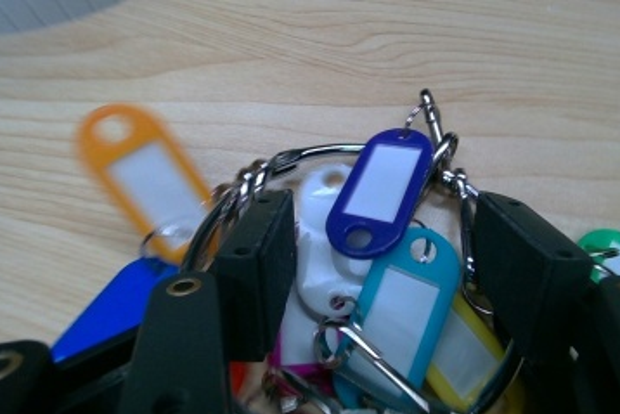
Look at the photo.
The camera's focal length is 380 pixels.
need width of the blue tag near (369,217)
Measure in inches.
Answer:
0.8 inches
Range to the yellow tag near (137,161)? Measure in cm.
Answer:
12.6 centimeters
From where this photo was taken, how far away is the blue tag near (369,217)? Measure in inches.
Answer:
4.0 inches
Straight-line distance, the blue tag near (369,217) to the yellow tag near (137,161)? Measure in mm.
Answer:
83 millimeters
